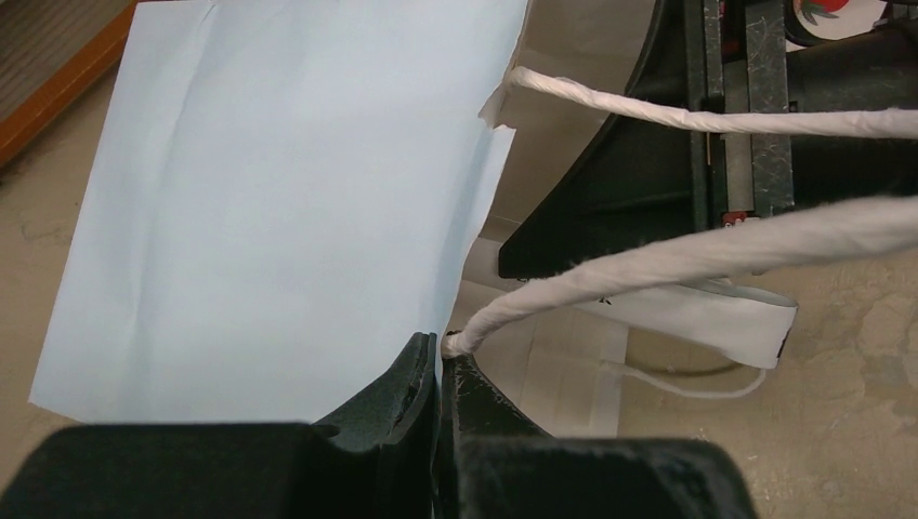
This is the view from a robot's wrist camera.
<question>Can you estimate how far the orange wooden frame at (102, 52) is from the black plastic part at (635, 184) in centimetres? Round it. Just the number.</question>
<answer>41</answer>
